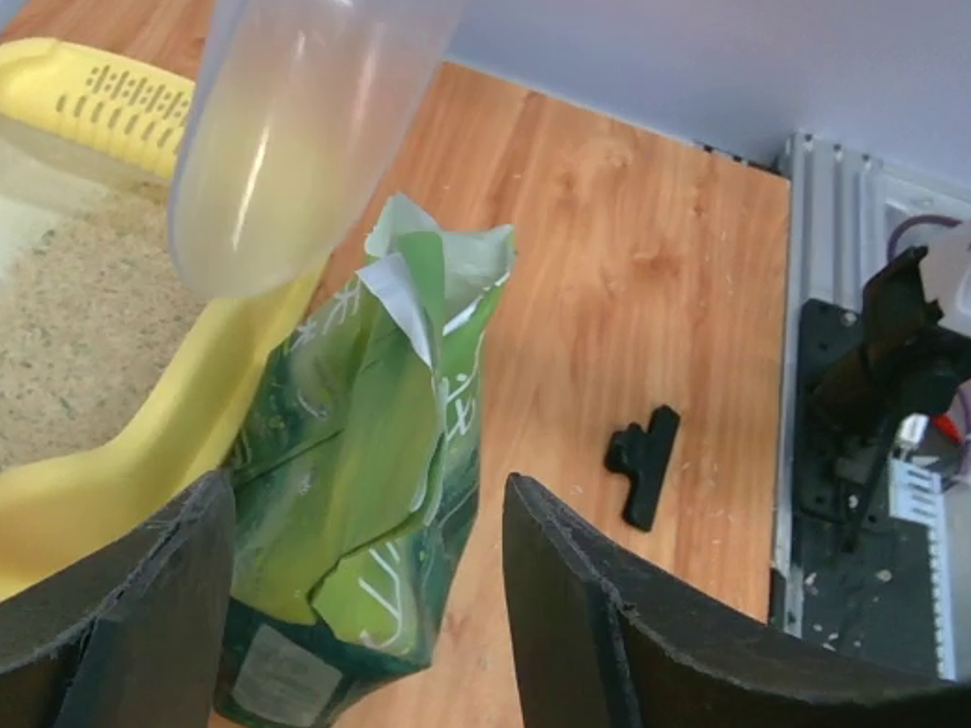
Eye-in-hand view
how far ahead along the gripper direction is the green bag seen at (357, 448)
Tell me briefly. 6.9 cm in the pointing direction.
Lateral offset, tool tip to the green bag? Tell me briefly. 0.4 cm to the left.
